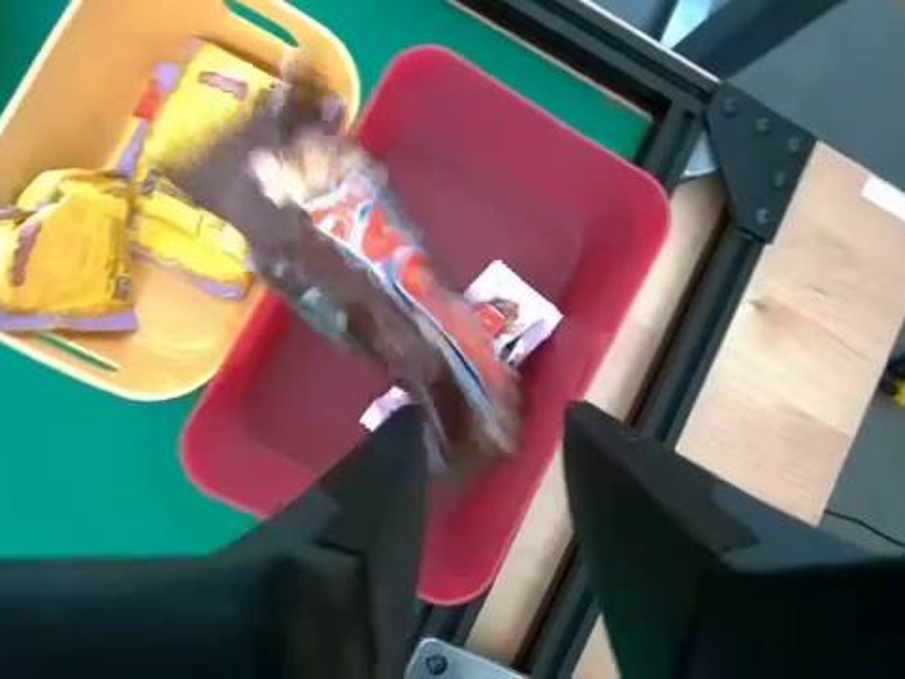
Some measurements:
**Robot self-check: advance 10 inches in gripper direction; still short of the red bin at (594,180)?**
no

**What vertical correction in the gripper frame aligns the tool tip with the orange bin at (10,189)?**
1.1 inches up

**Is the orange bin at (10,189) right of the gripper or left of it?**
left

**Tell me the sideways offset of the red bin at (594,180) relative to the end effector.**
2.3 inches right

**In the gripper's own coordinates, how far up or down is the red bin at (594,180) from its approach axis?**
1.1 inches up

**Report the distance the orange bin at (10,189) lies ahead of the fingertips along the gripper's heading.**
5.2 inches

